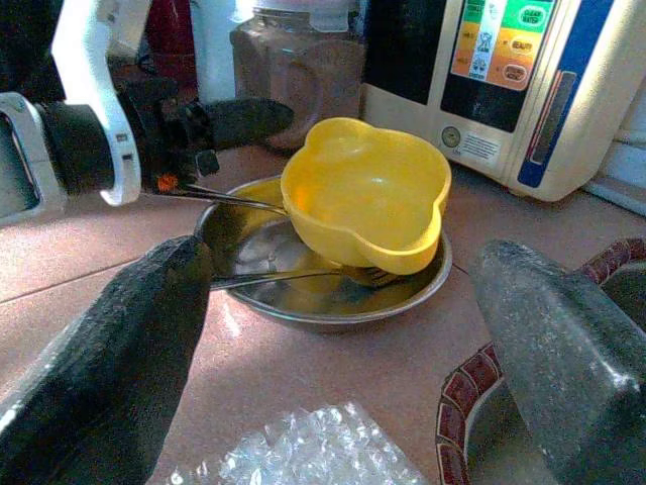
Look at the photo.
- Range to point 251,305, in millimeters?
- about 231 millimeters
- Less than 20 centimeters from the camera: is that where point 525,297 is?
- yes
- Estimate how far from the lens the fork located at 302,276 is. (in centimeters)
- about 25.8 centimeters
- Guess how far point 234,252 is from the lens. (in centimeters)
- about 27.5 centimeters
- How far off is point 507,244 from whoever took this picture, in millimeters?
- about 94 millimeters
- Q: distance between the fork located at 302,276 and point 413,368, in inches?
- about 3.4 inches
